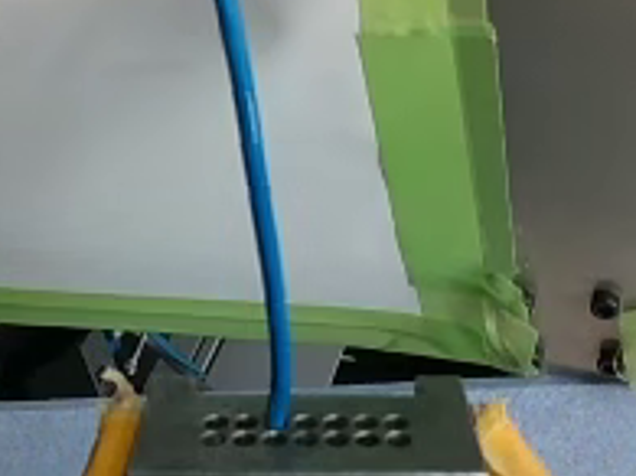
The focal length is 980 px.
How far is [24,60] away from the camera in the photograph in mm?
383

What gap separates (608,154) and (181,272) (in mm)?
191

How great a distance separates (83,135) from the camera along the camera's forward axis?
0.393m

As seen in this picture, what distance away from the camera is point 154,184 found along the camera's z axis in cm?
39.5

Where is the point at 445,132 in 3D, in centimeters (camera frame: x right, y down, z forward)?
(4.2, -3.5, 33.3)

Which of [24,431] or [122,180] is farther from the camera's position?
[24,431]

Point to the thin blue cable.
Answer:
[252,161]

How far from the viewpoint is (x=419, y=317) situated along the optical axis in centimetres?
40.3

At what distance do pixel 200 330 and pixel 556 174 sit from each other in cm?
19.0

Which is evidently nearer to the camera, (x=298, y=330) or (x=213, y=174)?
(x=213, y=174)

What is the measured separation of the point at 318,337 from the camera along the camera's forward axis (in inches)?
16.88

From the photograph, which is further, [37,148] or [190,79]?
[37,148]

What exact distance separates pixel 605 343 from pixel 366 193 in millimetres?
106

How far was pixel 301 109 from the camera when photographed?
0.344m

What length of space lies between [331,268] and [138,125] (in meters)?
0.094

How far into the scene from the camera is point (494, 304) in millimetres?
376

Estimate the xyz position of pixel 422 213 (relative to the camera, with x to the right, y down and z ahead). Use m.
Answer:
(0.038, -0.009, 0.360)

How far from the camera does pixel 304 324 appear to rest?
0.427 metres
